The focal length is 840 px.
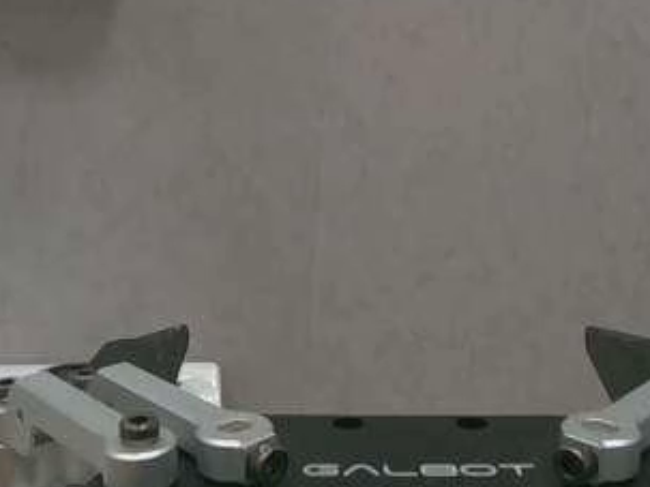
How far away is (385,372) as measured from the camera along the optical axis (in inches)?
31.72

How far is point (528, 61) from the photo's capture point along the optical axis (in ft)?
2.53

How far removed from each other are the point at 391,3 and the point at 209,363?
1.175 feet

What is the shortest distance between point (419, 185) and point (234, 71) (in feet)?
0.66

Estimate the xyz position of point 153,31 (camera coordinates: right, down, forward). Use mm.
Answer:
(-144, -178, 689)

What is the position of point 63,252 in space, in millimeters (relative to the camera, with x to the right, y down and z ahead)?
(-219, 5, 713)

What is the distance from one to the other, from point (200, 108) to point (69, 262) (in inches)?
6.70

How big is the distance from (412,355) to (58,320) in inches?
12.68

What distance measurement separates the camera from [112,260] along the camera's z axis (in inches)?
28.49

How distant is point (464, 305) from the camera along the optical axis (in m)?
0.81

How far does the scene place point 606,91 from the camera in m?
0.80

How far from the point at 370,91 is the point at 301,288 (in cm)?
18.9

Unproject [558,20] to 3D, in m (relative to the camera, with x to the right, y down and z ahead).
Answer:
(0.221, -0.212, 0.769)

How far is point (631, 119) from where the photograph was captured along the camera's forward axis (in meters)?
0.81

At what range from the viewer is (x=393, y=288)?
2.594 ft

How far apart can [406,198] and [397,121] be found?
72 millimetres

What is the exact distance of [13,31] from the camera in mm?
662

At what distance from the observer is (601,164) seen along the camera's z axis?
81.1 centimetres
